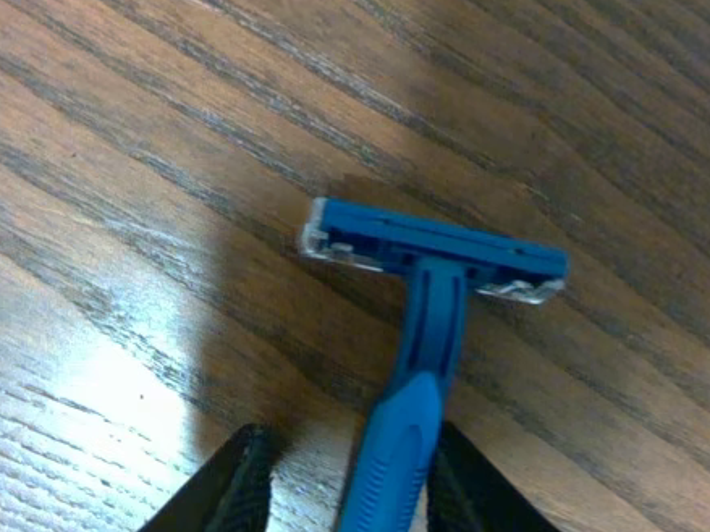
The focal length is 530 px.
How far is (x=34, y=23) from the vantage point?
0.085 metres

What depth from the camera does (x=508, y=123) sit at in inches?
3.73

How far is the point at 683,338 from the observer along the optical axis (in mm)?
104

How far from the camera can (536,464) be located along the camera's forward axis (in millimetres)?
105

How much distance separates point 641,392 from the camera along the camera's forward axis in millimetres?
105

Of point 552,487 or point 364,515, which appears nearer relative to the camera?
point 364,515

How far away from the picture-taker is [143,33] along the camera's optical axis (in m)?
0.087

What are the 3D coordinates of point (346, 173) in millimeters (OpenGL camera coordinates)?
(-2, 16, -93)

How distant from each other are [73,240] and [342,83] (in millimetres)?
55

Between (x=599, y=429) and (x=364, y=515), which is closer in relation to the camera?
(x=364, y=515)

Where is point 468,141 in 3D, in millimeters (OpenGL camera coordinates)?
(20, 22, -94)

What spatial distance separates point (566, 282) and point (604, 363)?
0.060ft

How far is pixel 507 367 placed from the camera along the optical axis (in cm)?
10.1

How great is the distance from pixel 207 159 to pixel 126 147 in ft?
0.046

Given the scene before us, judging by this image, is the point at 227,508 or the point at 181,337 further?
the point at 181,337

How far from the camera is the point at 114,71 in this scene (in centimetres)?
8.8

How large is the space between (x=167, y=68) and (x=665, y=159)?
91 mm

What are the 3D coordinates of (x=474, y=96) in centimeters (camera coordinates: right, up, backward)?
(2.1, 3.0, -9.3)

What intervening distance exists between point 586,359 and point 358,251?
0.052 m

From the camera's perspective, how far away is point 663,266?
101 millimetres

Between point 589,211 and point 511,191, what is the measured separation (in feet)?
0.050
